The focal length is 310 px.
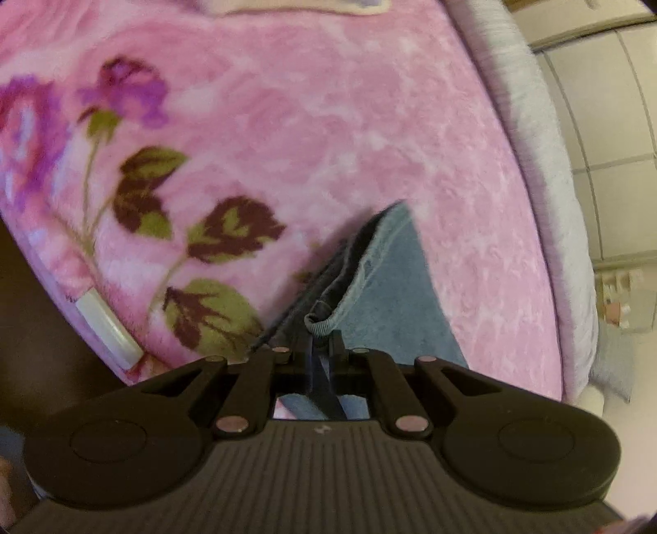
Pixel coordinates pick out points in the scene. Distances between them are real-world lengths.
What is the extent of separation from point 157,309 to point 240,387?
0.096 metres

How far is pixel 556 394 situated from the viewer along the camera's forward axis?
97.9 cm

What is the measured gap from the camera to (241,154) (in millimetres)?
182

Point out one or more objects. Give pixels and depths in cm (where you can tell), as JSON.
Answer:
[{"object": "pink flowered blanket", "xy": [329, 123], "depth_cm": 23.8}, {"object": "white strip", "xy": [111, 329], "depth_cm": 13.1}, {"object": "blue fleecy garment", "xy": [394, 288]}]

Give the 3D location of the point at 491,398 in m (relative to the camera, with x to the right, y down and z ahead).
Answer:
(0.042, 0.034, 0.063)

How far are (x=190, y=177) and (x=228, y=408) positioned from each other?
136 mm

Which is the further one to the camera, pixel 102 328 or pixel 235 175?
pixel 235 175

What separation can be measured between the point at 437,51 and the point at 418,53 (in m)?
0.098

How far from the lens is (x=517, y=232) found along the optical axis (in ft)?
1.951

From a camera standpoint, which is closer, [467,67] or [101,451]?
[101,451]

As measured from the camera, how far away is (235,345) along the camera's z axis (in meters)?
0.170

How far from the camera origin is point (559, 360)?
996mm

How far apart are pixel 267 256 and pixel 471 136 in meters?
0.470

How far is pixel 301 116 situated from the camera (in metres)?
0.218

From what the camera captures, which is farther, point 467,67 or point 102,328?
point 467,67

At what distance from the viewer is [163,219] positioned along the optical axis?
5.84 inches

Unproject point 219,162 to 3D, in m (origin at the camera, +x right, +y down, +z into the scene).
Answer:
(-0.062, -0.061, 0.172)

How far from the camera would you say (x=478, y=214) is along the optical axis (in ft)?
1.479
